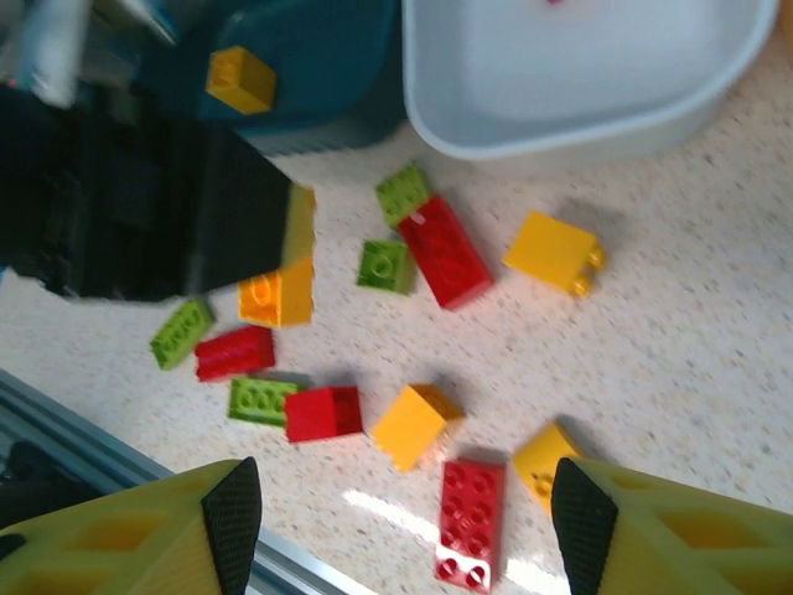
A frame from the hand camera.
> The long green lego at (x=257, y=399) vs the smaller yellow lego at (x=552, y=251), closer to tool tip?
1) the long green lego 2) the smaller yellow lego
2)
